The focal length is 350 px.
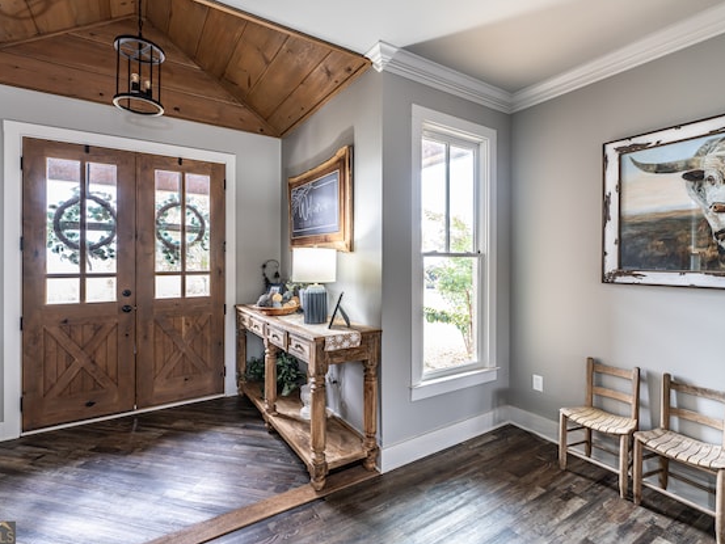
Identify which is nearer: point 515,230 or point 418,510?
point 418,510

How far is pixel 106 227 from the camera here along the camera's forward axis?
2909mm

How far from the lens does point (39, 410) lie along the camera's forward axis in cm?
271

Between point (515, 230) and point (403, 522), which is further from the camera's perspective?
point (515, 230)

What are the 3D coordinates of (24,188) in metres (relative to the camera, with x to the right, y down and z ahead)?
(-2.63, -0.65, 2.63)

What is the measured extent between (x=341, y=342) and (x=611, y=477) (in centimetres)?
192

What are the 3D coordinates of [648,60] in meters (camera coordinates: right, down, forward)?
(1.77, -1.32, 2.23)

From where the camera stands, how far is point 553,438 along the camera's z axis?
2.71 metres

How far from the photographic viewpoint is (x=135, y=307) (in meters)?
3.05

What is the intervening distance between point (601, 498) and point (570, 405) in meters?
0.66

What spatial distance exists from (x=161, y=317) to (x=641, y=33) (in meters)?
4.09

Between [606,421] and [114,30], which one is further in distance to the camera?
[114,30]

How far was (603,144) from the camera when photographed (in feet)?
7.96

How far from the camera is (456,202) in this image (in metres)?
2.77

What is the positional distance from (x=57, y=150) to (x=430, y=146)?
297 cm

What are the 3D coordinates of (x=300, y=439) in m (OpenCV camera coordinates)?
(-0.42, 1.13, 2.36)

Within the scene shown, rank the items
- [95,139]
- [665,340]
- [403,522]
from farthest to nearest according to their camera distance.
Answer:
[95,139]
[665,340]
[403,522]

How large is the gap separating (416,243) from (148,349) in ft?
8.41

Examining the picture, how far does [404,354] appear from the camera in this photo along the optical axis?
7.87ft

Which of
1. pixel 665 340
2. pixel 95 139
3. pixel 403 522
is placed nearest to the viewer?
pixel 403 522

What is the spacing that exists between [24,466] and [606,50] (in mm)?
4673

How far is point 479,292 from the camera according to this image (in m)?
2.91

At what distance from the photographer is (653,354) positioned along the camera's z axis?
7.33ft
